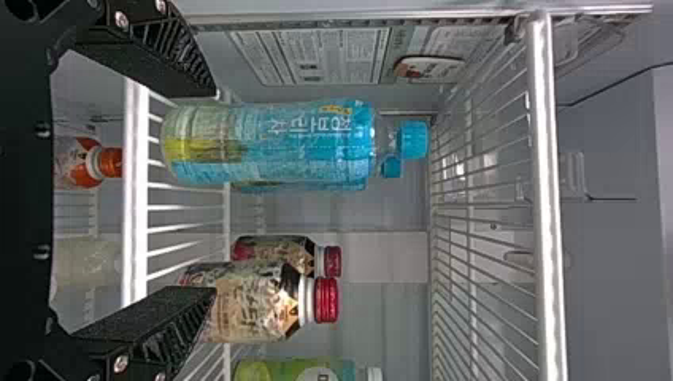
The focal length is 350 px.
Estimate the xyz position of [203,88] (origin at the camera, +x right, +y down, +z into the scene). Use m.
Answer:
(-0.066, -0.048, 0.164)

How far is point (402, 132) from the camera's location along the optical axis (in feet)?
0.881

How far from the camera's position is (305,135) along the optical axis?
0.256m

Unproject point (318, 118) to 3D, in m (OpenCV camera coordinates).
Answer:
(-0.018, -0.053, 0.259)

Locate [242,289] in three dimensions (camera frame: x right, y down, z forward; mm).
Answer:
(-78, 78, 268)

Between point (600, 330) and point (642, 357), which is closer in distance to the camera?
point (642, 357)

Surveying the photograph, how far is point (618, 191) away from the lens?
1.379 ft

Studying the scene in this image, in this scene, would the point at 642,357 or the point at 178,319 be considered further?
the point at 642,357

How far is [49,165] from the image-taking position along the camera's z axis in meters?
0.080

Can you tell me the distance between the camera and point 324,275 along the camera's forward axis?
41.0 centimetres

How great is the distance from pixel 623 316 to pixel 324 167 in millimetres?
419

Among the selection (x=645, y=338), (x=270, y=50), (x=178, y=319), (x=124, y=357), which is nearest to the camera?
(x=124, y=357)

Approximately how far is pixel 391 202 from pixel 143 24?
0.488 meters

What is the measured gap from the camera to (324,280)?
0.288 m

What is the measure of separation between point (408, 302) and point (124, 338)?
0.512 metres

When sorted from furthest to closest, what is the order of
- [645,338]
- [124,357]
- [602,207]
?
[602,207], [645,338], [124,357]

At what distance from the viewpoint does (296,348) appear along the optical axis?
57.4 cm

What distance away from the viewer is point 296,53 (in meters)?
0.338

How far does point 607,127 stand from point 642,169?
7.6cm

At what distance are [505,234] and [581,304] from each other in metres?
0.138

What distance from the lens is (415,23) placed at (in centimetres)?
27.8

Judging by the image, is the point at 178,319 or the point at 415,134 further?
the point at 415,134

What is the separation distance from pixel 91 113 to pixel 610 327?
0.809 meters
